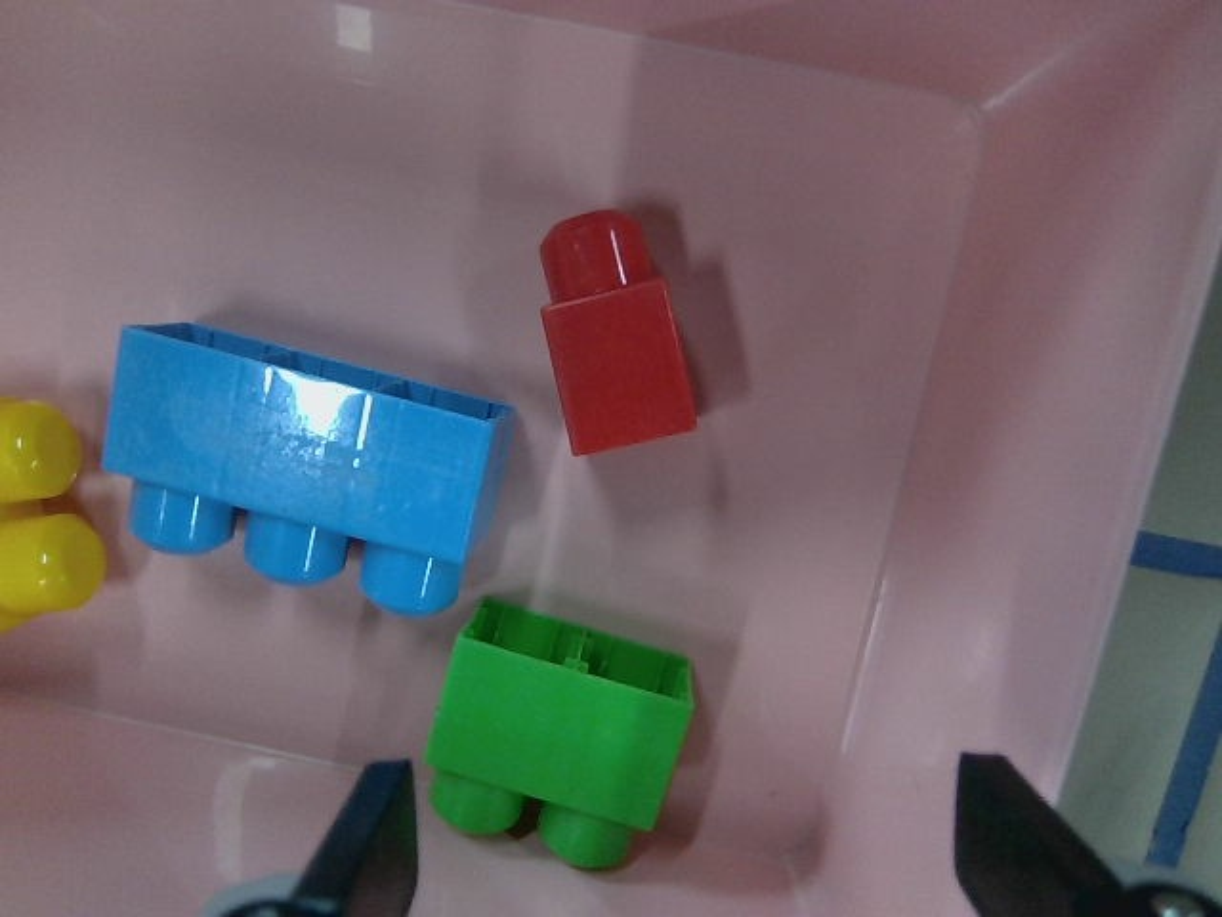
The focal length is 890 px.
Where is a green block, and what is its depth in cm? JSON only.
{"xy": [562, 715], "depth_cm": 22.8}
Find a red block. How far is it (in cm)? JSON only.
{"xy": [608, 319], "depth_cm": 20.7}
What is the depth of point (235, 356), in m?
0.216
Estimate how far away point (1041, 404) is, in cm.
18.5
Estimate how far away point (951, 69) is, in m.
0.218
